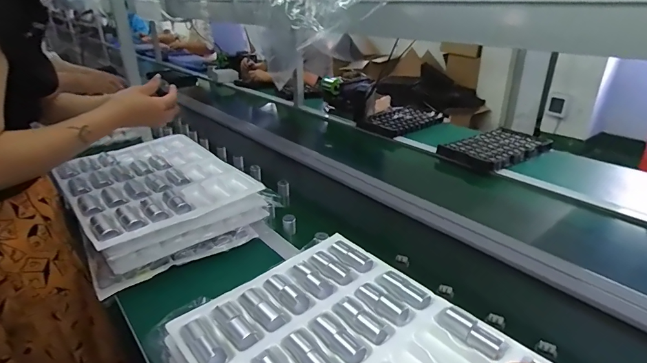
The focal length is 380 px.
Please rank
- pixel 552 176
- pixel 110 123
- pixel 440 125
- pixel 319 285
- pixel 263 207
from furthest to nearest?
pixel 440 125, pixel 552 176, pixel 263 207, pixel 110 123, pixel 319 285

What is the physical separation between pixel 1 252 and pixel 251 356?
469mm

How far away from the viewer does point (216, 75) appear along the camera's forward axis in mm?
2452

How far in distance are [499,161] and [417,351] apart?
83.8 centimetres

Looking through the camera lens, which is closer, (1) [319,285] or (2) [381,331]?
(2) [381,331]

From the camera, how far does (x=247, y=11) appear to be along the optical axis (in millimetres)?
675

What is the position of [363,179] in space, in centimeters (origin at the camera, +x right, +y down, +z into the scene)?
(13.9, -0.8, 132.3)

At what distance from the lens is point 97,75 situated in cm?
156.0

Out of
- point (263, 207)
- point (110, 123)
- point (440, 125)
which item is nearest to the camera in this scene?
point (110, 123)

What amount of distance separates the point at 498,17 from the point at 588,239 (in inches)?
27.92

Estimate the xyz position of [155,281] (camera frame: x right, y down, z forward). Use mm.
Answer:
(-324, 193, 736)

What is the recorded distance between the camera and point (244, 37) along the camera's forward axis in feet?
8.554

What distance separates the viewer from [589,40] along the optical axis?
13.28 inches

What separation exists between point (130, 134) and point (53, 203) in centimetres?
69.3

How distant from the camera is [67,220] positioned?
2.651ft

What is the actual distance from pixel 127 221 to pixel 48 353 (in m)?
0.306

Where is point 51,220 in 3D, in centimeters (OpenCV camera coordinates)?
(-51.5, 7.4, 72.3)

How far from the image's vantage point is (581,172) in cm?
126.1

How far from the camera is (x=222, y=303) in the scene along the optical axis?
0.550 meters

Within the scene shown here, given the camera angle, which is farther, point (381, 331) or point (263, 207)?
point (263, 207)

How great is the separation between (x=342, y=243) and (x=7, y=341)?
60.7cm

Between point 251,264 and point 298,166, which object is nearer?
point 251,264

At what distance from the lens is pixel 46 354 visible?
715 millimetres
